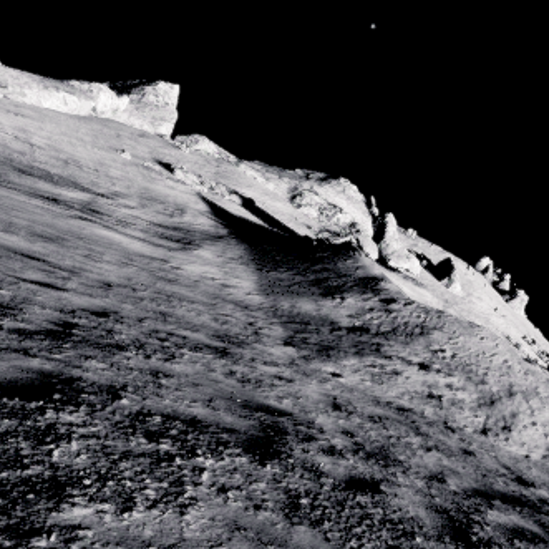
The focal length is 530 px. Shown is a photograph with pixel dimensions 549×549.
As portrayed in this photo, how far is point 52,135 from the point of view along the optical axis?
106ft

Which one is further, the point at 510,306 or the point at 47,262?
the point at 510,306

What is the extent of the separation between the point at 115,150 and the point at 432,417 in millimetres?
30570

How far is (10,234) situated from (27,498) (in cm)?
970

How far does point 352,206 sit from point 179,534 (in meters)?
53.2

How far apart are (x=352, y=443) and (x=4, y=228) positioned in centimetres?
864

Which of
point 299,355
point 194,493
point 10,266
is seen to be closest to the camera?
point 194,493

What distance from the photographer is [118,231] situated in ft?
61.8

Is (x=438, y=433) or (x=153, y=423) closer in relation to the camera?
(x=153, y=423)

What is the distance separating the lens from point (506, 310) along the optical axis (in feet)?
221

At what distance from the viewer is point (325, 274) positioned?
23.4 metres

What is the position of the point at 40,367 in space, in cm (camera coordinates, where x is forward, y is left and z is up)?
(470, 209, -85)

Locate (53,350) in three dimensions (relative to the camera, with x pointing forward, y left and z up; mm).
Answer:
(5416, 2266, -811)

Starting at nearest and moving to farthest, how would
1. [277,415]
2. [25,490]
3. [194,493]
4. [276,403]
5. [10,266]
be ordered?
[25,490] → [194,493] → [277,415] → [276,403] → [10,266]

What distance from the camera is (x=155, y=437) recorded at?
4.10m

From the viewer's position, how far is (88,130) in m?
38.4

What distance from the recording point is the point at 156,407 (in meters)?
4.90

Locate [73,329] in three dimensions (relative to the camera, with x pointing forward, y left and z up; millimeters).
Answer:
(6673, 2524, -725)

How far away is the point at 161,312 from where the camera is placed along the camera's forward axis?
34.0 ft

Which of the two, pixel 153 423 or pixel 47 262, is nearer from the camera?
pixel 153 423

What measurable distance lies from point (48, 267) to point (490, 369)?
49.4 ft

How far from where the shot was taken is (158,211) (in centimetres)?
2828

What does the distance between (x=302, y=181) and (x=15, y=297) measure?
158 feet
